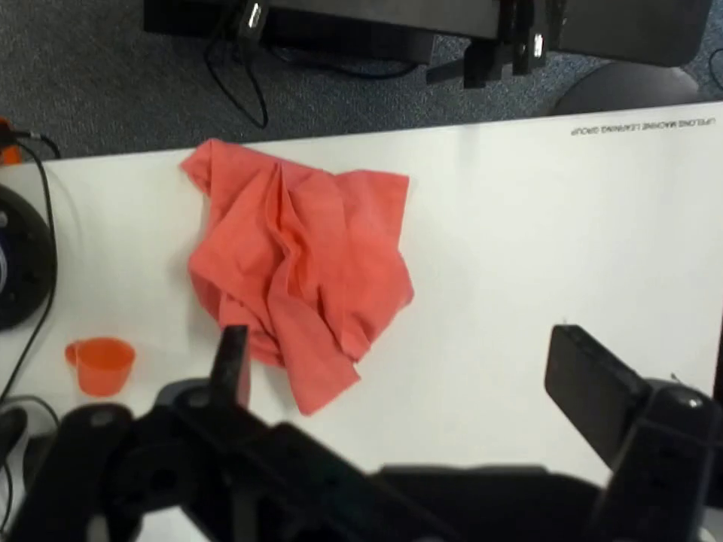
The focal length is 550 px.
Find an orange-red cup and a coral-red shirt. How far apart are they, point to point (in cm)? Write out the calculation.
Orange-red cup: at (104, 366), depth ≈ 56.5 cm
Coral-red shirt: at (309, 249), depth ≈ 48.7 cm
Offset across the image ≈ 23.7 cm
Depth offset = 56.5 - 48.7 = 7.8 cm
Total distance = √(offset across the image² + depth offset²) = √(23.7² + 7.8²) = 25.0 cm
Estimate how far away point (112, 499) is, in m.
0.092
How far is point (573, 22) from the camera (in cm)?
50.9
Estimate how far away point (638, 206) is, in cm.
60.7
